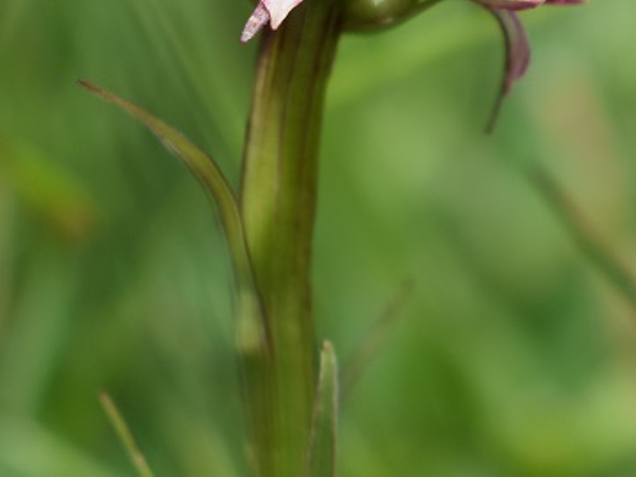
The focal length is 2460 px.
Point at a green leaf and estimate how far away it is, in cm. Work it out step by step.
Location: (221, 209)
Edge pixels: (87, 82), (264, 343)
Span in pixels = √((264 - 87)² + (343 - 82)²) = 315 px
True span ≈ 1.4 cm
Depth = focal length × true span / span in pixels = 2460 × 1.4 / 315 = 10.9 cm
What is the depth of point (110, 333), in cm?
13.8
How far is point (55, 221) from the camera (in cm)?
14.2
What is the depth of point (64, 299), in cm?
14.1
